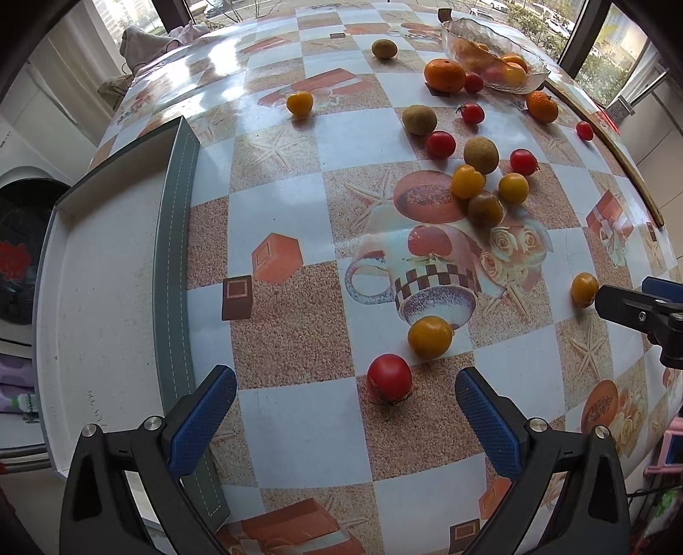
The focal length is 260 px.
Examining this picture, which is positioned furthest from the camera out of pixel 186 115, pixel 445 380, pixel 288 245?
pixel 186 115

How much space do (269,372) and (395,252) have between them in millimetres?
96

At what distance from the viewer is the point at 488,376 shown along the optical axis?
12.6 centimetres

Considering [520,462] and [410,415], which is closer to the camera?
[520,462]

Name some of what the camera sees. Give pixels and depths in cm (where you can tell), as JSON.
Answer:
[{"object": "washing machine", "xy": [17, 239]}, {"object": "red tomato", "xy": [389, 378], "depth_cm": 11.2}, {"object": "yellow tomato", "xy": [429, 337], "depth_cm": 11.7}]

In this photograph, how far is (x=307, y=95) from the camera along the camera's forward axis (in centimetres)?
16.1

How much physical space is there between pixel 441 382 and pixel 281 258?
0.368ft

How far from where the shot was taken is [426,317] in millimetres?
123

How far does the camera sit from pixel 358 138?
167 mm

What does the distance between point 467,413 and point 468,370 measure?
0.062 ft

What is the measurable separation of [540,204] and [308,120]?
0.190 metres

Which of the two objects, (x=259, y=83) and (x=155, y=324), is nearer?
(x=155, y=324)

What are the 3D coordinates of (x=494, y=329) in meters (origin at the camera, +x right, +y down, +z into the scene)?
(0.085, 0.021, 0.132)

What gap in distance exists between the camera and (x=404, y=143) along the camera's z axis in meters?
0.164

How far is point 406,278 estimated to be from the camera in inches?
5.56

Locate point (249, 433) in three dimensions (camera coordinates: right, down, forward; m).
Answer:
(-0.053, 0.079, 0.126)

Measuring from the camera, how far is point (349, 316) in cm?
13.9

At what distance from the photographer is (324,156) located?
0.164 m
